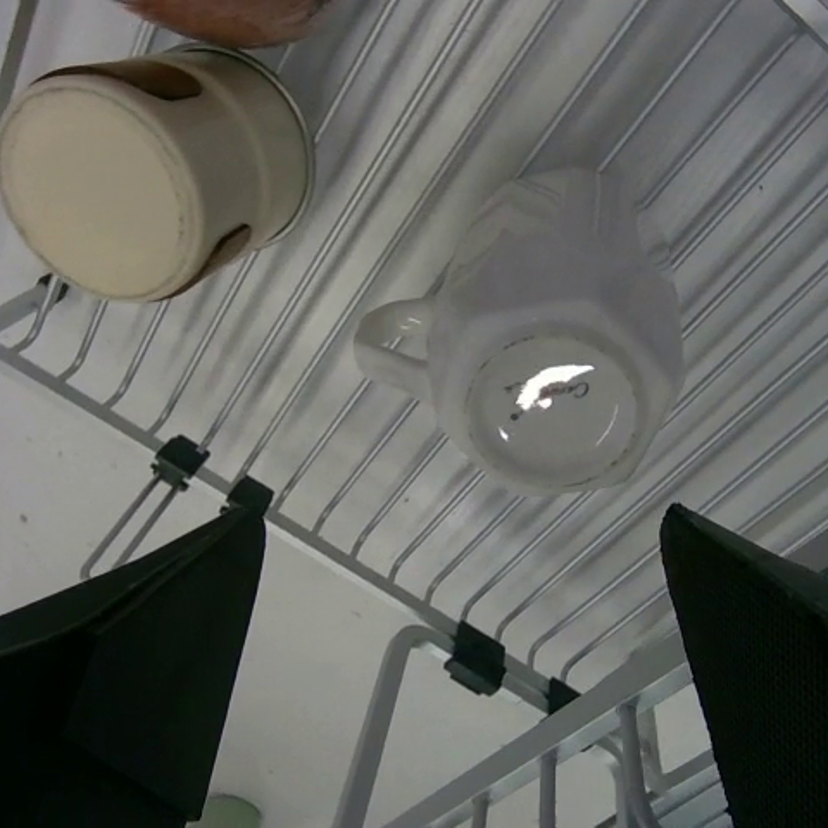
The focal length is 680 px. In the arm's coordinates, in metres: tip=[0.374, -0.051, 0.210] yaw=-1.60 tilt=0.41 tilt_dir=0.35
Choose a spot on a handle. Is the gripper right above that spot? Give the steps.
Handle: pixel (394, 323)
Where the gripper would land: (482, 424)
Error right in the image ≈ -0.047 m
Error up in the image ≈ -0.004 m
Image right, in the arm's axes = (cos(yaw), sin(yaw)) = (cos(-1.60), sin(-1.60)) = (-0.029, -1.000)
Image up, in the arm's axes = (-sin(yaw), cos(yaw)) = (1.000, -0.029)
Move = error right * image right + error up * image up = -0.047 * (-0.029, -1.000) + (-0.004) * (1.000, -0.029) = (-0.003, 0.047) m
New position = tip + move = (0.374, -0.051) + (-0.003, 0.047) = (0.371, -0.004) m
Length of the move = sqrt((-0.003)^2 + 0.047^2) = 0.047 m
Lined up (within 0.02 m)? 0.047 >= 0.02, so no
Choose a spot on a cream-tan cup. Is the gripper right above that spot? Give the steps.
Cream-tan cup: pixel (142, 164)
Where the gripper would land: (482, 424)
Error right in the image ≈ -0.100 m
Error up in the image ≈ 0.061 m
Image right, in the arm's axes = (cos(yaw), sin(yaw)) = (cos(-1.60), sin(-1.60)) = (-0.029, -1.000)
Image up, in the arm's axes = (-sin(yaw), cos(yaw)) = (1.000, -0.029)
Move = error right * image right + error up * image up = -0.100 * (-0.029, -1.000) + 0.061 * (1.000, -0.029) = (0.064, 0.098) m
New position = tip + move = (0.374, -0.051) + (0.064, 0.098) = (0.438, 0.047) m
Length of the move = sqrt(0.064^2 + 0.098^2) = 0.117 m
Lined up (within 0.02 m)? 0.117 >= 0.02, so no
